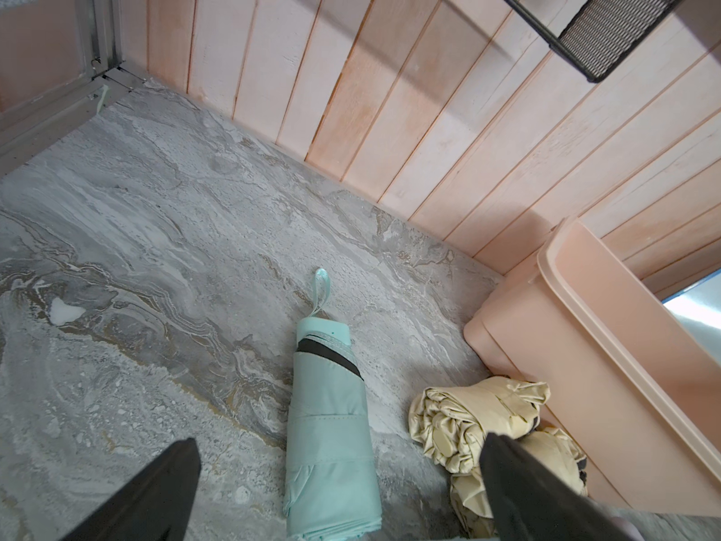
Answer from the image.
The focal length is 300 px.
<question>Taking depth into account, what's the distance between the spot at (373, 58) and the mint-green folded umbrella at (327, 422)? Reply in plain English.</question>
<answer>Measured in 3D, the distance from the spot at (373, 58) to the mint-green folded umbrella at (327, 422) is 377 millimetres.</answer>
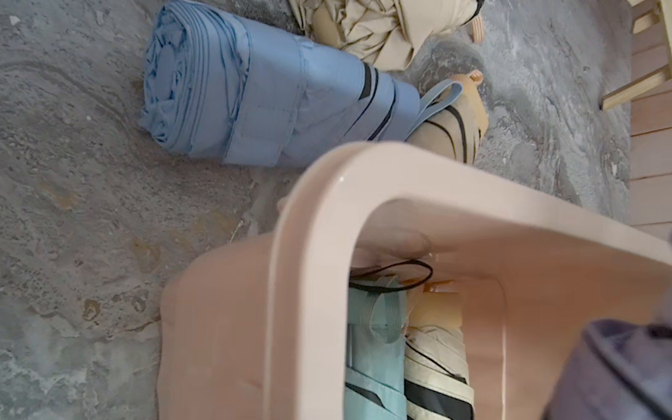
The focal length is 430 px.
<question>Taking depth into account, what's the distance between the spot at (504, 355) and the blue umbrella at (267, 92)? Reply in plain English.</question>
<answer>Measured in 3D, the distance from the spot at (504, 355) to the blue umbrella at (267, 92) is 208 millimetres.</answer>
